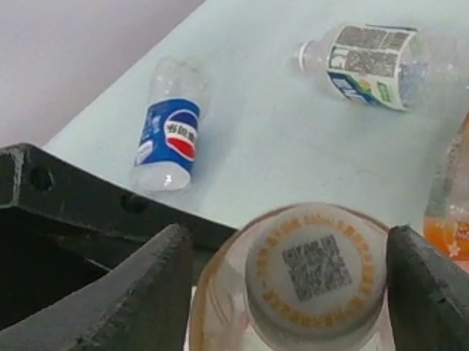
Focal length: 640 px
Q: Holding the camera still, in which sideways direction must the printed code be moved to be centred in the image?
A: left
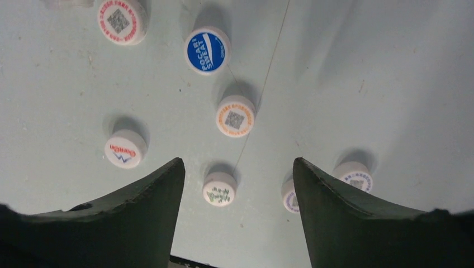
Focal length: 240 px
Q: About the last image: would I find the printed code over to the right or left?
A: left
